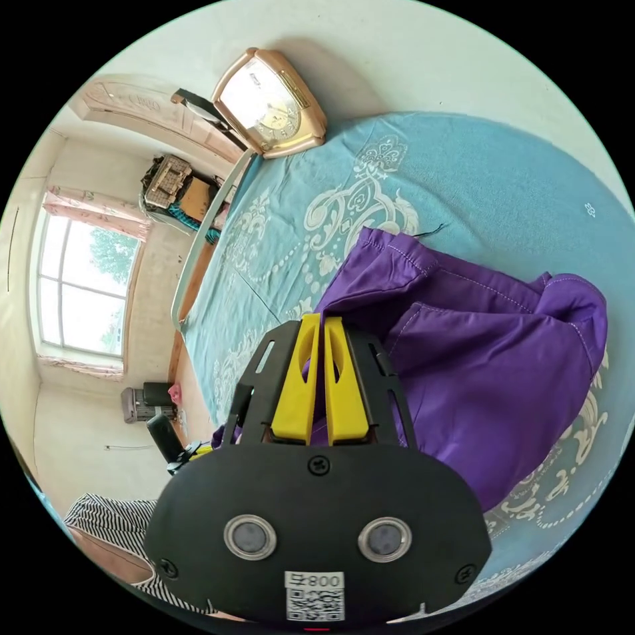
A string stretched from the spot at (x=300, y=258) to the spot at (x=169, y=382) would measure one hundred eighty inches.
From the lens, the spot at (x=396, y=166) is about ten inches away.
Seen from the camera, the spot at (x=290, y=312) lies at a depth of fourteen inches.
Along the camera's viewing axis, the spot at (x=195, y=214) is sixty-nine inches out.
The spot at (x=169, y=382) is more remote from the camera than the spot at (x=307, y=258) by one hundred twelve inches.
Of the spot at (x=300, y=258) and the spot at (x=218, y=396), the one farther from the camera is the spot at (x=218, y=396).
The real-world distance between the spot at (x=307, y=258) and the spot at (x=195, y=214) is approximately eighty-nine inches.
